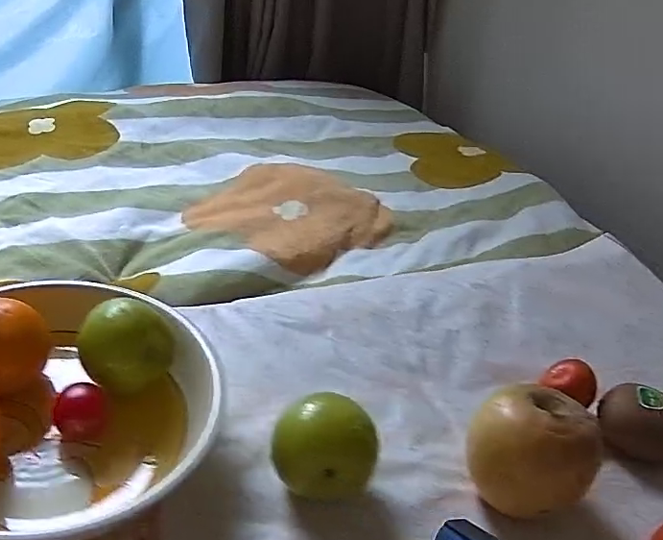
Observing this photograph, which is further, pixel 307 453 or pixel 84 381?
pixel 84 381

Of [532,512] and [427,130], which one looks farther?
[427,130]

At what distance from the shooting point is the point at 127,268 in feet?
2.865

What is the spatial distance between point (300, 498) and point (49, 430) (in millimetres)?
139

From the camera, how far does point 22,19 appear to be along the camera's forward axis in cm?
145.5

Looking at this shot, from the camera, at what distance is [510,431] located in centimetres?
33.5

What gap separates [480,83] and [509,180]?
0.460m

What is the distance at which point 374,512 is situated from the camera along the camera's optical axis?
1.139 feet

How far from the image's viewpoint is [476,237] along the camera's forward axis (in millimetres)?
995

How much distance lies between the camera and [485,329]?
503 mm

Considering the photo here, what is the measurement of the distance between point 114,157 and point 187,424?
812 millimetres

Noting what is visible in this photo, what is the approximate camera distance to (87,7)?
4.996ft

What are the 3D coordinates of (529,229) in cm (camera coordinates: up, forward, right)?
(6.3, 100.1, 28.4)

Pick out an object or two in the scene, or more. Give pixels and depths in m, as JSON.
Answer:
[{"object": "cream bowl", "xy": [196, 421], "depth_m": 0.360}]

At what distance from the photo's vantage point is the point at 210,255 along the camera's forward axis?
869 mm

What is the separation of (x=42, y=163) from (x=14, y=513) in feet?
2.779

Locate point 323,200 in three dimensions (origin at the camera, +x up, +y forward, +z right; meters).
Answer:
(0.101, 1.041, -0.010)

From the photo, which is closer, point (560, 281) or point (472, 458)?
point (472, 458)
